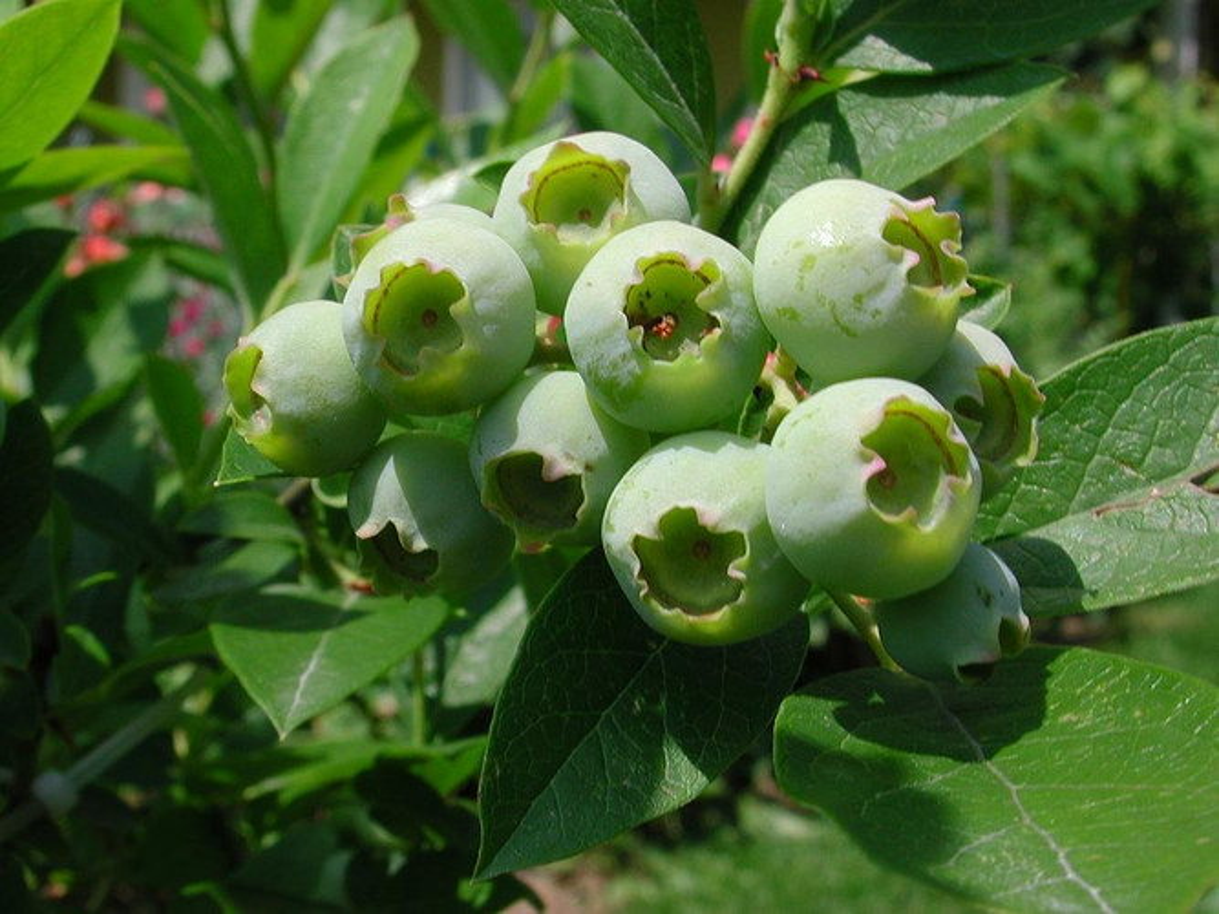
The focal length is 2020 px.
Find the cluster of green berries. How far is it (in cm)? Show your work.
Location: (664, 401)
Opposite edges: (242, 340), (1026, 461)
Size in pixels = sqrt((1026 - 242)^2 + (461 - 340)^2) = 793 px
True size: about 4.6 cm
Depth = focal length * true size / size in pixels = 2020 * 4.6 / 793 = 11.7 cm
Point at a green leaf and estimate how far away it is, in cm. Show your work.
Location: (614, 722)
Opposite edges: (483, 810), (801, 616)
Size in pixels = sqrt((801 - 483)^2 + (810 - 616)^2) = 373 px
True size: about 2.3 cm
Depth = focal length * true size / size in pixels = 2020 * 2.3 / 373 = 12.5 cm
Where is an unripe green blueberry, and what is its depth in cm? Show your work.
Location: (872, 488)
Opposite edges: (830, 386), (914, 591)
Size in pixels = sqrt((914 - 830)^2 + (591 - 386)^2) = 222 px
True size: about 1.2 cm
Depth = focal length * true size / size in pixels = 2020 * 1.2 / 222 = 10.9 cm
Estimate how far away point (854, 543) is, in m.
0.110
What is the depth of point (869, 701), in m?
0.125
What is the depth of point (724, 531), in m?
0.113
